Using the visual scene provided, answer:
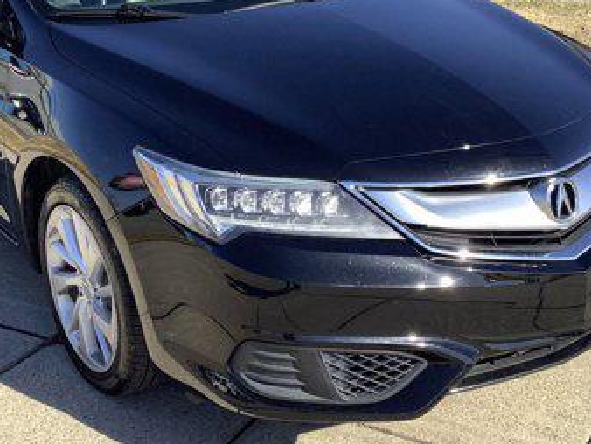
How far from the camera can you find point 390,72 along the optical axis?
3290 millimetres

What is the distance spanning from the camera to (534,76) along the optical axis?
3.40 meters

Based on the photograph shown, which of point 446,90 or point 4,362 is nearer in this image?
point 446,90

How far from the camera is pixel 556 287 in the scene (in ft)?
9.51

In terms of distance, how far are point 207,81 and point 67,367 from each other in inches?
47.6

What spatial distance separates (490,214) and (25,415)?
1.65 m

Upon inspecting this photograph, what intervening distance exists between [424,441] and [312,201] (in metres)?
0.93

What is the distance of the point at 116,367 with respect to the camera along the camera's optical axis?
3380mm

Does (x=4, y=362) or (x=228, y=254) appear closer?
(x=228, y=254)

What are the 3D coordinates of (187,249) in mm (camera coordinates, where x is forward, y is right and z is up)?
(2895, -286, -72)

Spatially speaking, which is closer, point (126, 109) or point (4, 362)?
point (126, 109)

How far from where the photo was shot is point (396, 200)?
281 centimetres

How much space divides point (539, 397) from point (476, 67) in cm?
107

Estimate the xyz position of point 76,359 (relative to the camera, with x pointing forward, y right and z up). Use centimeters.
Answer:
(365, -73, -46)

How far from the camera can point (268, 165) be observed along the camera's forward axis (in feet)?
9.38

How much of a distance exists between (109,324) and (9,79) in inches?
37.0

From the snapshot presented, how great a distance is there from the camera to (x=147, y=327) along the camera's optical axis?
3116mm

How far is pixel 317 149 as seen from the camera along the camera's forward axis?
2886 mm

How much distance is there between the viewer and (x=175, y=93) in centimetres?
313

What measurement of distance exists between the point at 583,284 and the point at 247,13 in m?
1.51

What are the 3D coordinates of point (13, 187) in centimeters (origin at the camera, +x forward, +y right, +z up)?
(376, -98, 12)
